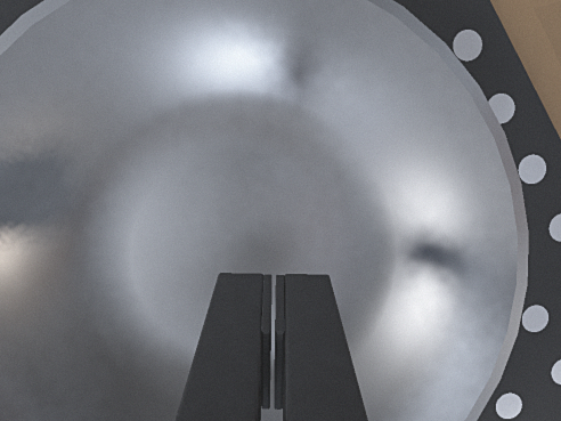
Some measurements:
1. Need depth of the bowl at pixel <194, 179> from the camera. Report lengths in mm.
~134 millimeters.
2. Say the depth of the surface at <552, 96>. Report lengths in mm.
~147 millimeters.
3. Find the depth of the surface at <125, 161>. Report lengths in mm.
~131 millimeters.
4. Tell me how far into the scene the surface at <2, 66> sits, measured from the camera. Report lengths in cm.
~10.3 centimeters.
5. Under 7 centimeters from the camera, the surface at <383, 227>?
No.
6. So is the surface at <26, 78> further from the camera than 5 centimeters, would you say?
Yes.
